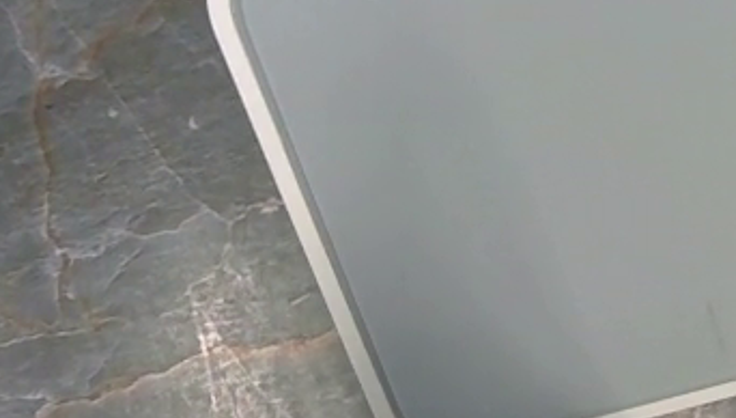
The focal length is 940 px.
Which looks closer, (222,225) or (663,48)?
(663,48)

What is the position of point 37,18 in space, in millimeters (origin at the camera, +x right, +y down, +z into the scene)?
(-61, -36, 207)

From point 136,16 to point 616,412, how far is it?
13.5cm

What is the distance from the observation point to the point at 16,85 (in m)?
0.207

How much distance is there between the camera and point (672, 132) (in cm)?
10.2

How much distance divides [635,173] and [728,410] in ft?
0.389

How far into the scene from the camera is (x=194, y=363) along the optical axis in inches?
7.96

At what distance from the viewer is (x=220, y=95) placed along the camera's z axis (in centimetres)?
20.5

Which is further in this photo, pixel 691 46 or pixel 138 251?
pixel 138 251

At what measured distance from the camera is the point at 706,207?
103 millimetres

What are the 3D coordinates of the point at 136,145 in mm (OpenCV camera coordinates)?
(-44, -12, 205)

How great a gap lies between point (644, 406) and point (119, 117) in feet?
0.429

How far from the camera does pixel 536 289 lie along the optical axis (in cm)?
11.0

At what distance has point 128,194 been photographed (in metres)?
0.205

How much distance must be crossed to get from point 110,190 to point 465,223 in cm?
11.4

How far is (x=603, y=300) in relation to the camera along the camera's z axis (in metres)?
0.109

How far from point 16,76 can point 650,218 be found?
144 mm

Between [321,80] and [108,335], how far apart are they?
4.49 inches

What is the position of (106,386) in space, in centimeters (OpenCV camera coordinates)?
(-5.1, 3.6, 20.3)

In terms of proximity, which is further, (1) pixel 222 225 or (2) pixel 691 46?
(1) pixel 222 225

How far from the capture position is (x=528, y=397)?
0.375ft
